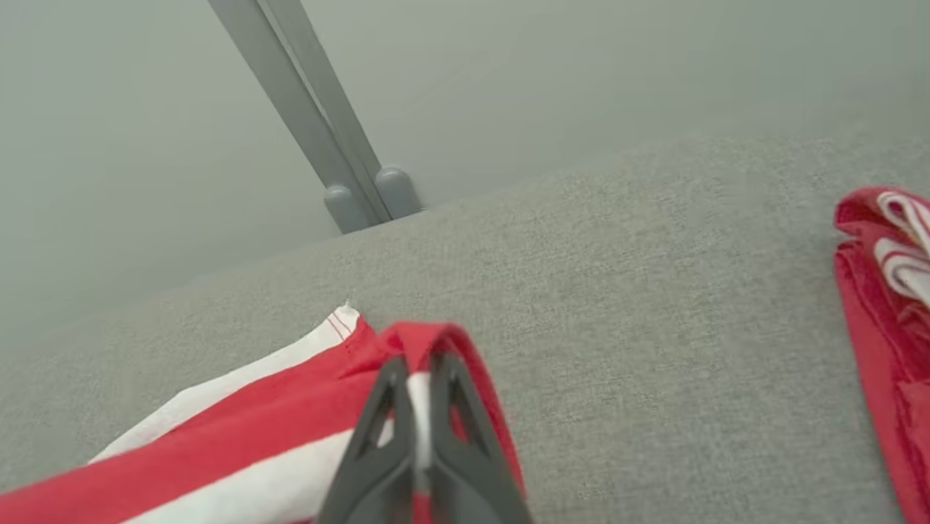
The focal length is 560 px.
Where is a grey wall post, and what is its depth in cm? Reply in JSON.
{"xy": [304, 76], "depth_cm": 57.1}
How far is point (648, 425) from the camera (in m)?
0.209
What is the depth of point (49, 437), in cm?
34.6
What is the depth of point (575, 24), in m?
0.517
